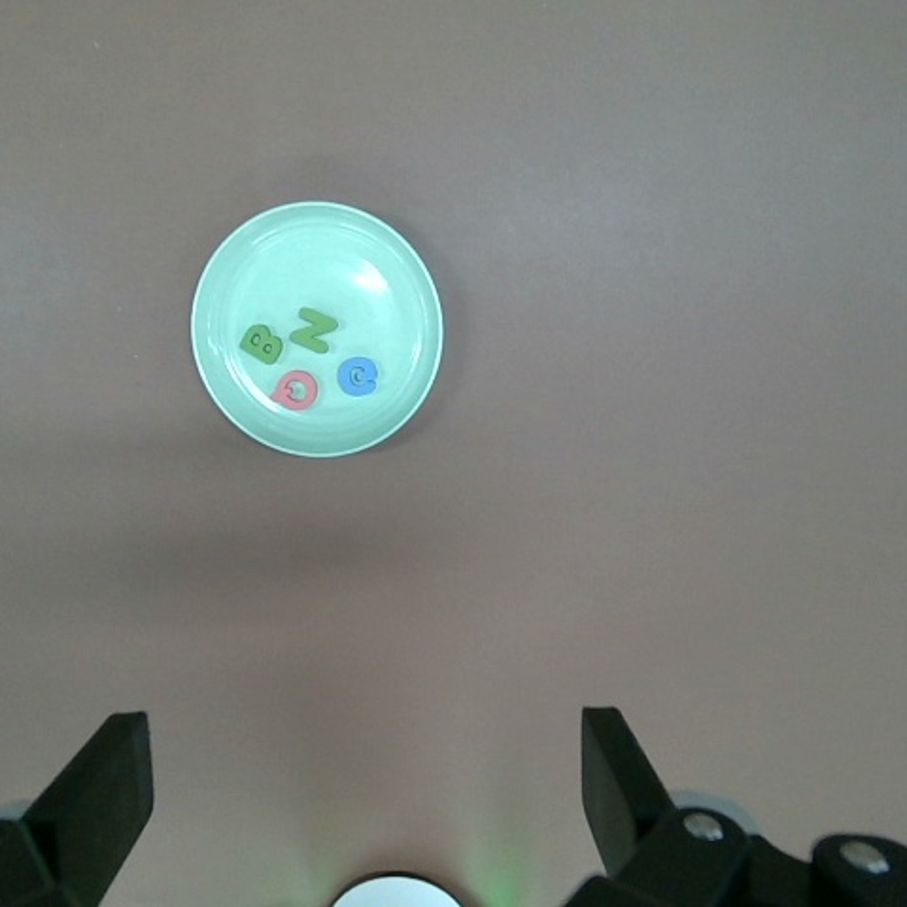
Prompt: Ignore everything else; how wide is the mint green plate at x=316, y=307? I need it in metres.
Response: 0.198 m, roughly.

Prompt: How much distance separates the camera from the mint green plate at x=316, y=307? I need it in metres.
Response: The camera is 0.591 m from the mint green plate at x=316, y=307.

